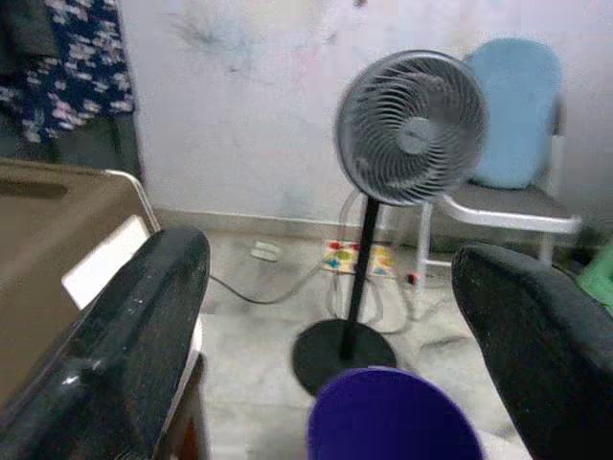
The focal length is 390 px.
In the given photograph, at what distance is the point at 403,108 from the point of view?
636mm

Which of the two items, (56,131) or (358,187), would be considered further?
(56,131)

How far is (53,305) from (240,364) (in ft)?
2.683

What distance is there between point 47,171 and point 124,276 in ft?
1.057

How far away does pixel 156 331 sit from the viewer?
67 mm

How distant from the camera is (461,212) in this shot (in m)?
1.057

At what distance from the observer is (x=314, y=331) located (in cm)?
110.1

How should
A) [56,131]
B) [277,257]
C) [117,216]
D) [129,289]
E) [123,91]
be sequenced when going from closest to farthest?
1. [129,289]
2. [117,216]
3. [56,131]
4. [123,91]
5. [277,257]

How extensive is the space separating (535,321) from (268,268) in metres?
1.282

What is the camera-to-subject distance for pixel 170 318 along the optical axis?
0.238ft

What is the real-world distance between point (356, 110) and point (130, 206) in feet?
1.376

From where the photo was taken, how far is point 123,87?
1.024m

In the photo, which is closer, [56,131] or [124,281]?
[124,281]

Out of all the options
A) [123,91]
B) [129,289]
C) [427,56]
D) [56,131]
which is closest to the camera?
[129,289]

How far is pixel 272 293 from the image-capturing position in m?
1.227

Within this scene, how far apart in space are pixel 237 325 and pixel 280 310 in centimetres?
13.7

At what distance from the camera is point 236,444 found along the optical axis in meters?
0.835

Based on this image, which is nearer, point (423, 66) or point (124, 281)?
point (124, 281)

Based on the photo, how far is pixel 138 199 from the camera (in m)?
0.329

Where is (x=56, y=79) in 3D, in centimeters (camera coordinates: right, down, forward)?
(-53.0, -31.8, 82.0)

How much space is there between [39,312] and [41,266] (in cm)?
2.7

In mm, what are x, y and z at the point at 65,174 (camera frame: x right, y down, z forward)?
(-203, -46, 324)

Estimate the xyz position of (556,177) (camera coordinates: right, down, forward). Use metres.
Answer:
(0.790, -0.163, 1.223)
